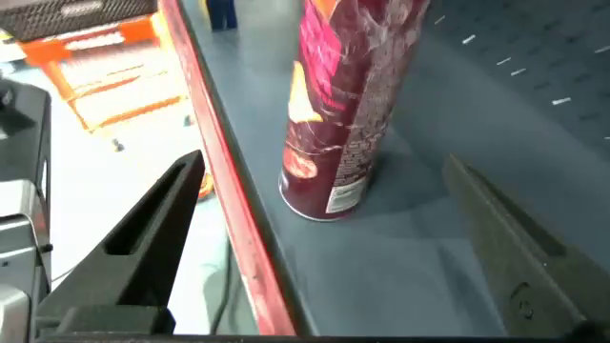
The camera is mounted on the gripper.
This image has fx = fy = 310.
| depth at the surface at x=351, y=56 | 12.6 cm |
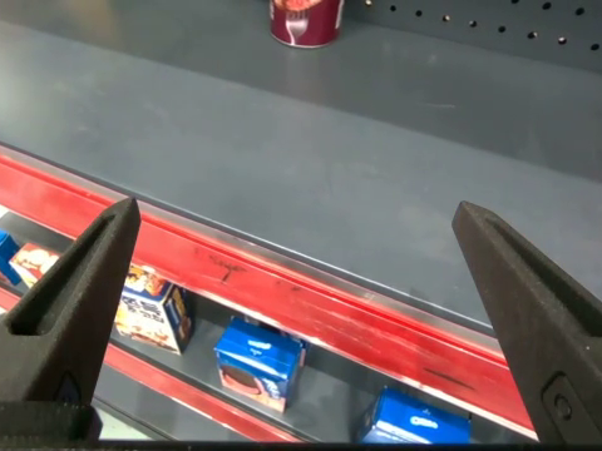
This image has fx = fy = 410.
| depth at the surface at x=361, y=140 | 31.0 cm |
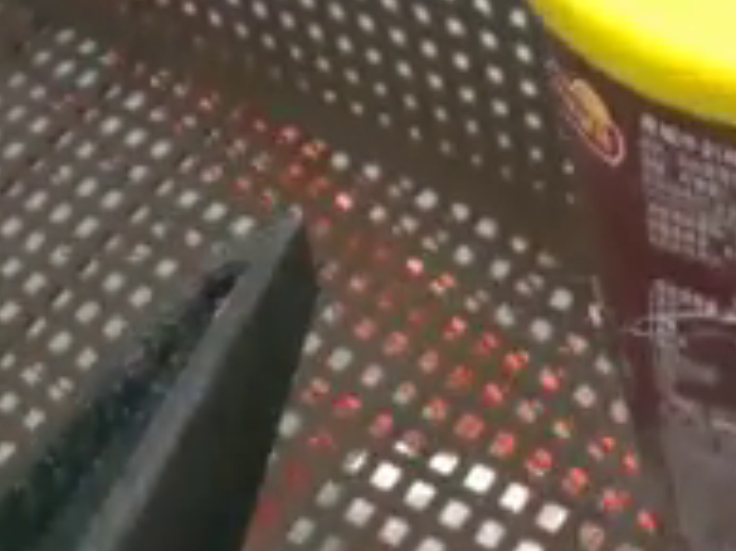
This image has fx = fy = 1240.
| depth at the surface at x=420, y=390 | 37.1 cm |
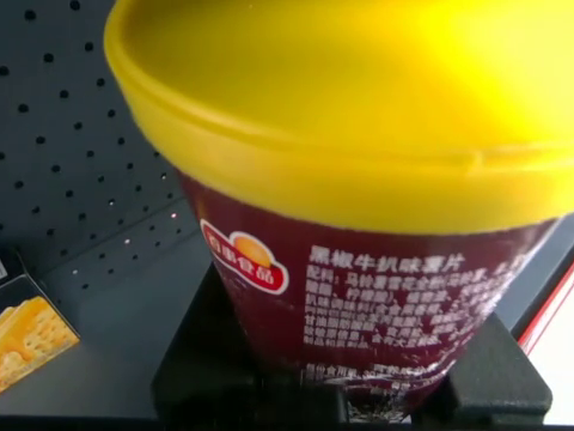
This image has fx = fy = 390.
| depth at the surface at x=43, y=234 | 30.7 cm |
